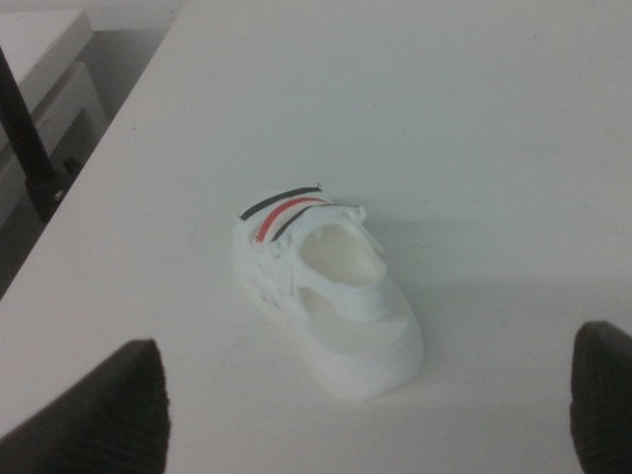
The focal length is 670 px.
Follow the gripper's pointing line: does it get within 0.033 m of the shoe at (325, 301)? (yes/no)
No
